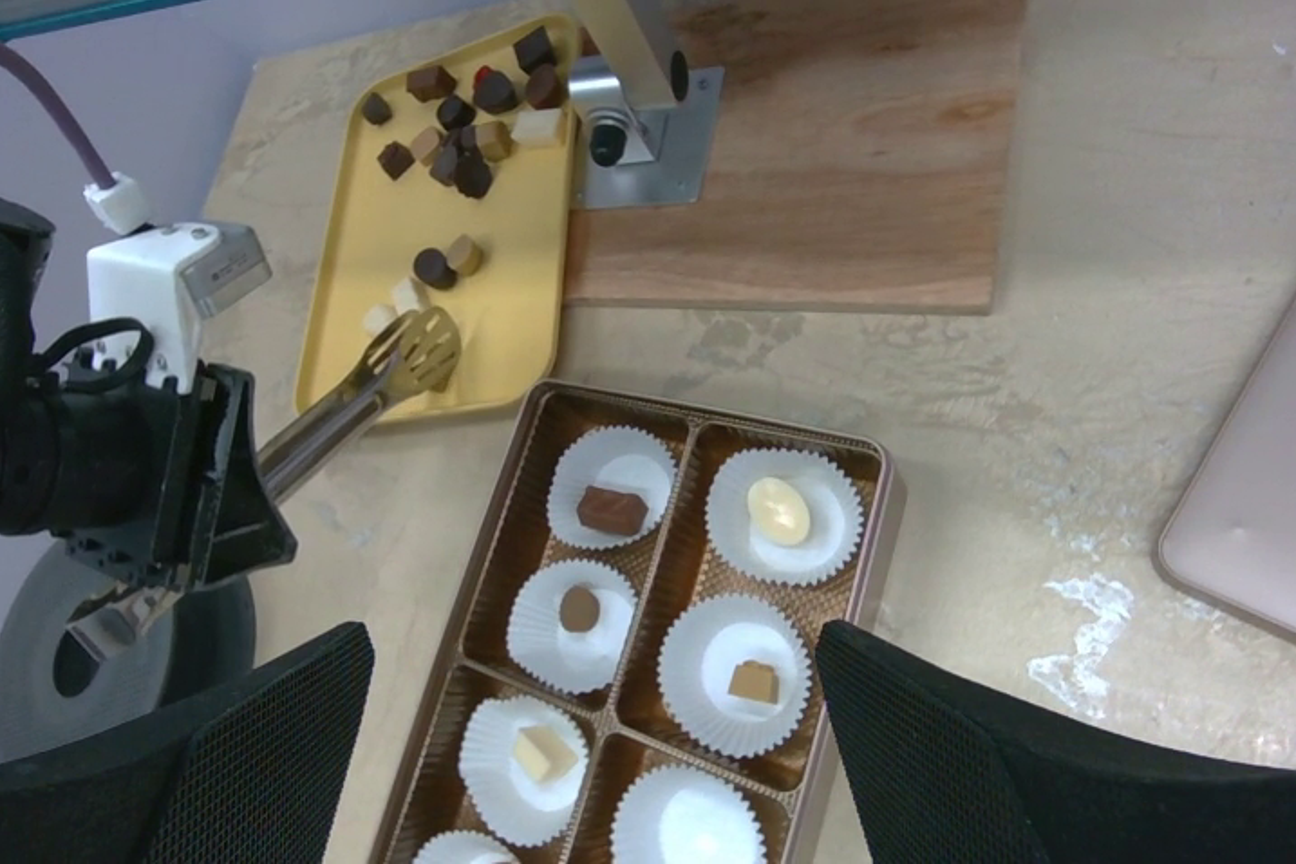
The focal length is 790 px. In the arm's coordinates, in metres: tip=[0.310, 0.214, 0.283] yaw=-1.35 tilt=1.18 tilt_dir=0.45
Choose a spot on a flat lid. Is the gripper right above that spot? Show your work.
Flat lid: at (1275, 521)
Where the gripper would land: (861, 706)
Offset right in the picture ~ 0.173 m
Offset up in the picture ~ 0.065 m
Picture right, in the arm's axes = (cos(yaw), sin(yaw)) = (cos(-1.35), sin(-1.35)) = (0.219, -0.976)
Picture up, in the arm's axes = (-sin(yaw), cos(yaw)) = (0.976, 0.219)
Move = offset right * picture right + offset up * picture up = 0.173 * (0.219, -0.976) + 0.065 * (0.976, 0.219) = (0.101, -0.155) m
New position = tip + move = (0.310, 0.214) + (0.101, -0.155) = (0.411, 0.059) m
Length of the move = sqrt(0.101**2 + (-0.155)**2) = 0.185 m
Lined up (within 0.02 m)? 0.185 >= 0.02, so no
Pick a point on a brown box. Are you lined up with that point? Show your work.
Brown box: at (696, 418)
Where the gripper would land: (861, 706)
Offset right in the picture ~ -0.055 m
Offset up in the picture ~ 0.138 m
Picture right, in the arm's axes = (cos(yaw), sin(yaw)) = (cos(-1.35), sin(-1.35)) = (0.219, -0.976)
Picture up, in the arm's axes = (-sin(yaw), cos(yaw)) = (0.976, 0.219)
Move = offset right * picture right + offset up * picture up = -0.055 * (0.219, -0.976) + 0.138 * (0.976, 0.219) = (0.123, 0.084) m
New position = tip + move = (0.310, 0.214) + (0.123, 0.084) = (0.433, 0.298) m
Length of the move = sqrt(0.123**2 + 0.084**2) = 0.149 m
Lined up (within 0.02 m)? 0.149 >= 0.02, so no
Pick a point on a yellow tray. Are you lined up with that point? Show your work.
Yellow tray: at (497, 322)
Where the gripper would land: (861, 706)
Offset right in the picture ~ -0.199 m
Offset up in the picture ~ 0.247 m
Picture right, in the arm's axes = (cos(yaw), sin(yaw)) = (cos(-1.35), sin(-1.35)) = (0.219, -0.976)
Picture up, in the arm's axes = (-sin(yaw), cos(yaw)) = (0.976, 0.219)
Move = offset right * picture right + offset up * picture up = -0.199 * (0.219, -0.976) + 0.247 * (0.976, 0.219) = (0.197, 0.248) m
New position = tip + move = (0.310, 0.214) + (0.197, 0.248) = (0.507, 0.462) m
Length of the move = sqrt(0.197**2 + 0.248**2) = 0.317 m
Lined up (within 0.02 m)? 0.317 >= 0.02, so no
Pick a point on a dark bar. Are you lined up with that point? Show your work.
Dark bar: at (608, 508)
Where the gripper would land: (861, 706)
Offset right in the picture ~ -0.120 m
Offset up in the picture ~ 0.107 m
Picture right, in the arm's axes = (cos(yaw), sin(yaw)) = (cos(-1.35), sin(-1.35)) = (0.219, -0.976)
Picture up, in the arm's axes = (-sin(yaw), cos(yaw)) = (0.976, 0.219)
Move = offset right * picture right + offset up * picture up = -0.120 * (0.219, -0.976) + 0.107 * (0.976, 0.219) = (0.078, 0.141) m
New position = tip + move = (0.310, 0.214) + (0.078, 0.141) = (0.388, 0.355) m
Length of the move = sqrt(0.078**2 + 0.141**2) = 0.161 m
Lined up (within 0.02 m)? 0.161 >= 0.02, so no
